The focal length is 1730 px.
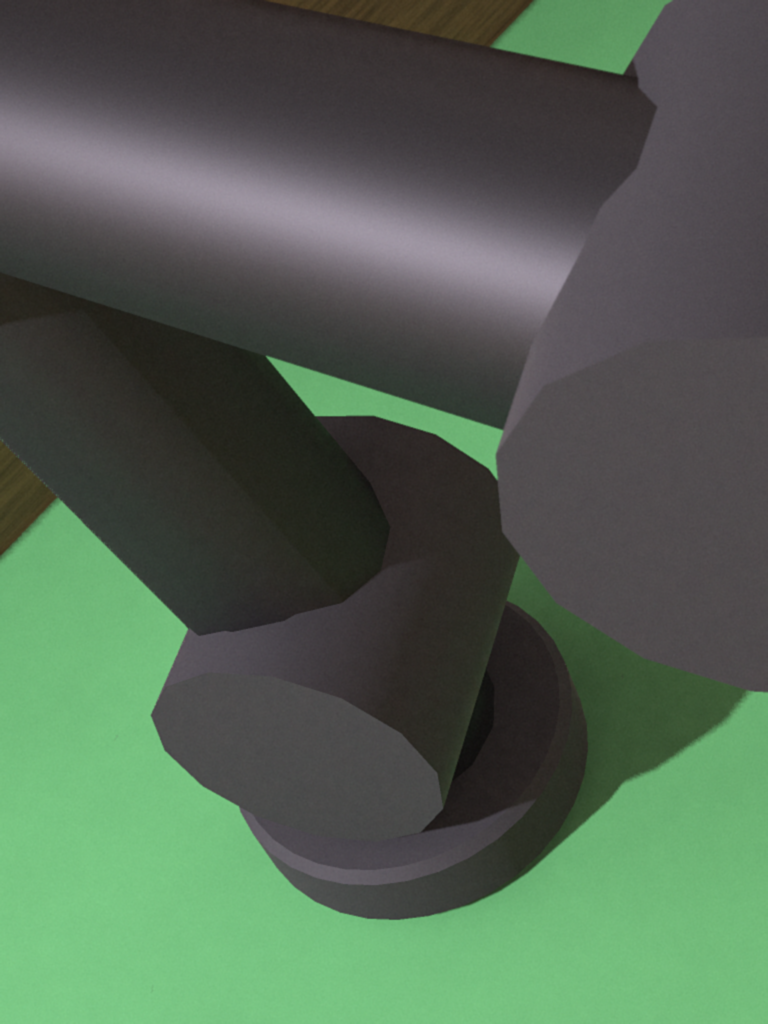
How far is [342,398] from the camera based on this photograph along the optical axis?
2.877 feet

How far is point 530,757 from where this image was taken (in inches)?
25.77

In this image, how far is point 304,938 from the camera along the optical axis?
67.5 centimetres

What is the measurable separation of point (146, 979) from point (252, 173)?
1.332ft

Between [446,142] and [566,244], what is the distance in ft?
0.122

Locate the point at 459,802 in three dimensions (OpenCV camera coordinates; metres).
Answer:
(0.028, 0.109, 0.651)

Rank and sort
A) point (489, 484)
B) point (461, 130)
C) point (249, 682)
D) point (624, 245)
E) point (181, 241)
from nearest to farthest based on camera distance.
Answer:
point (624, 245) < point (461, 130) < point (181, 241) < point (249, 682) < point (489, 484)

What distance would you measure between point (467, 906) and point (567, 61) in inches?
21.45

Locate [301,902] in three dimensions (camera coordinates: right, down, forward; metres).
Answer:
(-0.033, 0.155, 0.687)

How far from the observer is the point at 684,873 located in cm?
64.2

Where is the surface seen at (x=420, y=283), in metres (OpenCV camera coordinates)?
(0.008, -0.048, 0.364)

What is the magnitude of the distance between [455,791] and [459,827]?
0.016 meters

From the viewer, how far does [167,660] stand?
2.611 ft

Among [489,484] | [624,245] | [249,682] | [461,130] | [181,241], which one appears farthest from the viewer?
[489,484]

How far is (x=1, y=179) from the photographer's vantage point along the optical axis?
415 mm

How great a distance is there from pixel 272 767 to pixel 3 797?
0.204 metres

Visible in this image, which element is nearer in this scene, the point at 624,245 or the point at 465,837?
the point at 624,245

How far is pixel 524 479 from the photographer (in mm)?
339

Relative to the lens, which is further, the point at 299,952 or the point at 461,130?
the point at 299,952

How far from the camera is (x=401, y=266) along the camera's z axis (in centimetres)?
36.6

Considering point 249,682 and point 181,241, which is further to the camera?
point 249,682

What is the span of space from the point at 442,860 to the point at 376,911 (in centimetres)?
4.0

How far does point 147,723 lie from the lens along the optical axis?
77.4 centimetres
